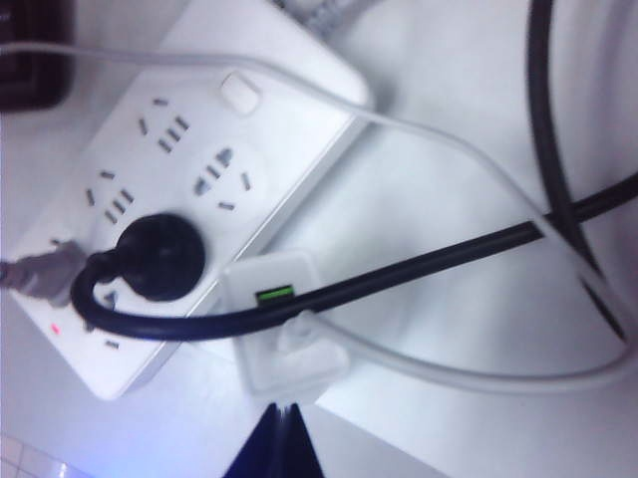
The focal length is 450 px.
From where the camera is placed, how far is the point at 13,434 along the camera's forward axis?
33.7 centimetres

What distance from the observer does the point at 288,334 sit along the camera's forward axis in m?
0.143

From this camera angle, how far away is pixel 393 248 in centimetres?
20.5

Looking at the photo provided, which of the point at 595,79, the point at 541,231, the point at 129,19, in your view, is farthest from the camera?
the point at 129,19

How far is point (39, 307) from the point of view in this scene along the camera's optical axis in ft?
0.739

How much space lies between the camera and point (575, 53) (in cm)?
18.6

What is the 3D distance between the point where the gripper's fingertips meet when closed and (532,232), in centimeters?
11.1

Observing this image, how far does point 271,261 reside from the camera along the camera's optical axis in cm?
15.9

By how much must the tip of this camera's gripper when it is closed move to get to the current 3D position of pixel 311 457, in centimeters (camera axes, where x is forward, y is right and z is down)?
(-1.5, 0.7, 0.2)

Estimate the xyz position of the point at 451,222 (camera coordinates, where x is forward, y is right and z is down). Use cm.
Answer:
(19.8, 5.5, -0.7)

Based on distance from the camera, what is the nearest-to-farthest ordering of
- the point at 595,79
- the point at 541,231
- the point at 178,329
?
1. the point at 178,329
2. the point at 541,231
3. the point at 595,79

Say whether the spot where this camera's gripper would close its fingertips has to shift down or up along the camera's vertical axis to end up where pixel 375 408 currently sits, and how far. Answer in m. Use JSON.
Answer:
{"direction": "down", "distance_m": 0.041}

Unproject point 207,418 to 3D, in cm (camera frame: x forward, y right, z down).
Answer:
(29.5, -7.6, 11.7)

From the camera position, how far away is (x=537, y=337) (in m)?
0.189

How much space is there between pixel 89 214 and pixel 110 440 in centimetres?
18.3

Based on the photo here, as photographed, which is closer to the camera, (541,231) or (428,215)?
(541,231)

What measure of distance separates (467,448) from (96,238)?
194 millimetres

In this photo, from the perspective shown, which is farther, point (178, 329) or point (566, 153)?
point (566, 153)

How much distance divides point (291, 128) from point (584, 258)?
122mm

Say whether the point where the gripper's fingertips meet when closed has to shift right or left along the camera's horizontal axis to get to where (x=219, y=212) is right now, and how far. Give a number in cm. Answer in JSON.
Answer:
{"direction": "left", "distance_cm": 3.7}

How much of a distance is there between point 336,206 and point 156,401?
19.5cm

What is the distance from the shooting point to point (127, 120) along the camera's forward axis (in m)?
0.213

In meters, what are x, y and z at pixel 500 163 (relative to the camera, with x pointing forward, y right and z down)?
(0.193, 0.075, -0.031)

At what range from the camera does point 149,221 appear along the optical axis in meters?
0.196

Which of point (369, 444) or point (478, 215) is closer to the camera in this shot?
point (478, 215)

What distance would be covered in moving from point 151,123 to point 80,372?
0.124m

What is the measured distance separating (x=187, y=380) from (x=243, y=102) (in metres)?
0.191
